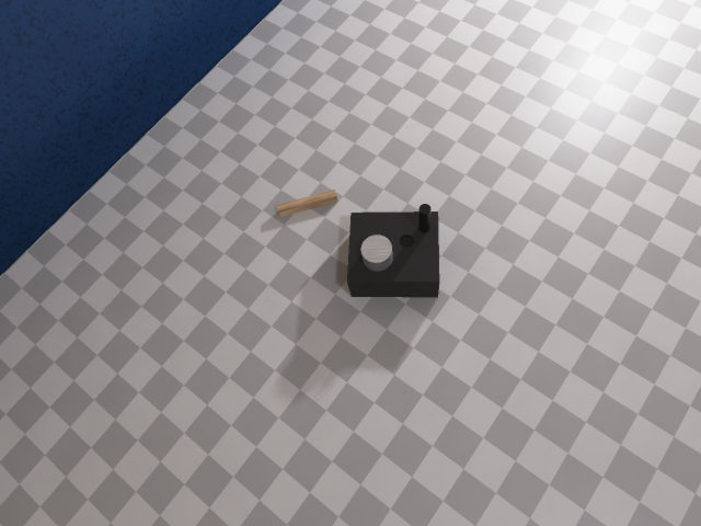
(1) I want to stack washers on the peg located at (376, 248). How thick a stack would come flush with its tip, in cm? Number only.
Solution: 2.3
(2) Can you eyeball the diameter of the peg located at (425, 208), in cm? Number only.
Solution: 1.3
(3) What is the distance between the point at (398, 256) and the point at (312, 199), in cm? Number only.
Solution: 15.1
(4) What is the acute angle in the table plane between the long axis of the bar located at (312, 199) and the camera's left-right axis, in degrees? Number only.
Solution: 14
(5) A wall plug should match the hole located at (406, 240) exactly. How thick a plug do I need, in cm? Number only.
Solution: 1.7
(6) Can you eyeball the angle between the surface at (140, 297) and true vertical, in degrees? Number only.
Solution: 90
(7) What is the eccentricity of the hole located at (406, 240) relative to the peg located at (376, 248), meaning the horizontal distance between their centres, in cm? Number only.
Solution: 3.9
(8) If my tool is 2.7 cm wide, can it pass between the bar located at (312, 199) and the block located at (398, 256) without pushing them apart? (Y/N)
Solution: Y
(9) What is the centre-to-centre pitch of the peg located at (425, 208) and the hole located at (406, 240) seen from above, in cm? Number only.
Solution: 2.6
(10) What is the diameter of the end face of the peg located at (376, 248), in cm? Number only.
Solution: 3.4
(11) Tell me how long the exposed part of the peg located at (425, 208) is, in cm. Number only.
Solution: 4.4
